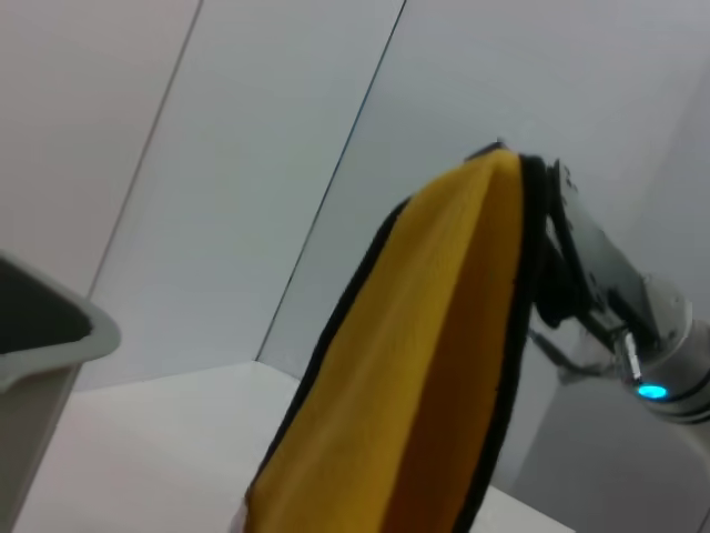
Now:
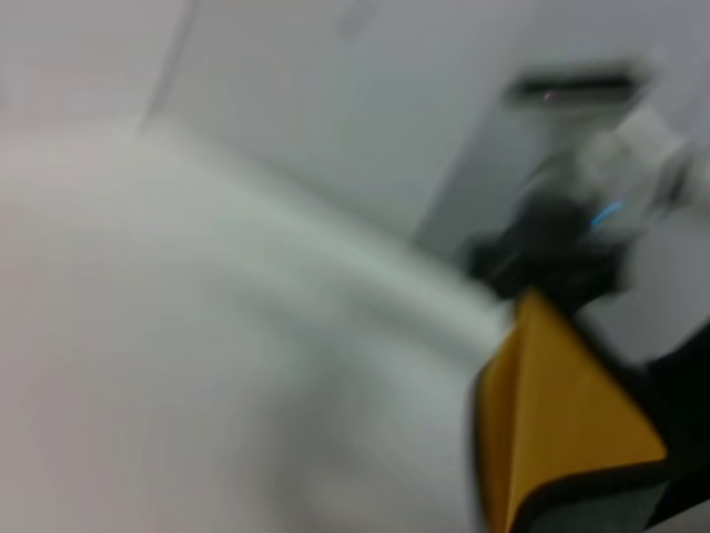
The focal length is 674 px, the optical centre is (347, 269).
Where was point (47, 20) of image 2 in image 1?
[133, 319]
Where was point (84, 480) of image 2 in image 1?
out of view
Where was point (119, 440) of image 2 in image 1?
out of view
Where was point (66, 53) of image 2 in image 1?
[148, 346]
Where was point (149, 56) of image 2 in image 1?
[222, 343]
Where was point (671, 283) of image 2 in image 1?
out of view
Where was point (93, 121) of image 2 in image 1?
[168, 406]
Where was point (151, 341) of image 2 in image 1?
out of view
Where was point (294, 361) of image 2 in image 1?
out of view
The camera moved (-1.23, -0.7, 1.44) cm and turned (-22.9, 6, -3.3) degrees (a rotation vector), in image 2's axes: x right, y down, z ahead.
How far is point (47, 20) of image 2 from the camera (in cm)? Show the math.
Match in image 1: (133, 319)
Lens distortion: small
Corrected for the turn = (133, 319) rotated by (22.9, -6, 3.3) degrees = (42, 21)
Shift in x = 42 - 47 = -5 px, too small to triangulate
Estimated depth ≈ 60.5 cm
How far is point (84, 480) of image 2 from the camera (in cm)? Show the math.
Match in image 1: out of view, so can't triangulate
Estimated depth ≈ 31.2 cm
